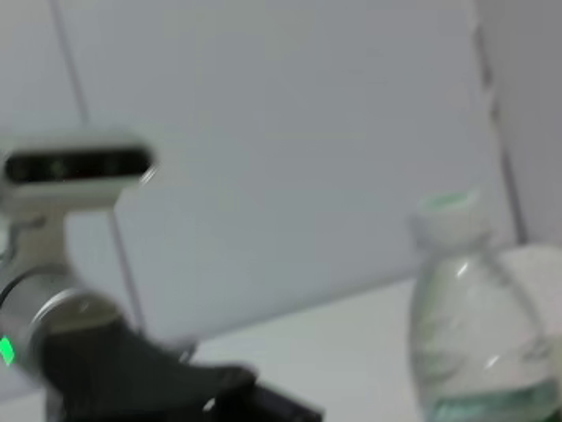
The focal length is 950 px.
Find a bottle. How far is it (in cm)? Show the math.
Position in the image: (485, 375)
Opposite edges: (420, 401), (554, 371)
Size in pixels = √((554 − 420)² + (401 − 371)²) = 137 px
True size ≈ 5.6 cm
Depth = focal length × true size ÷ size in pixels = 950 × 5.6 ÷ 137 = 38.8 cm
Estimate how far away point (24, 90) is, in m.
0.851
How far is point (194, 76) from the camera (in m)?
0.883
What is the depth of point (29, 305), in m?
0.484
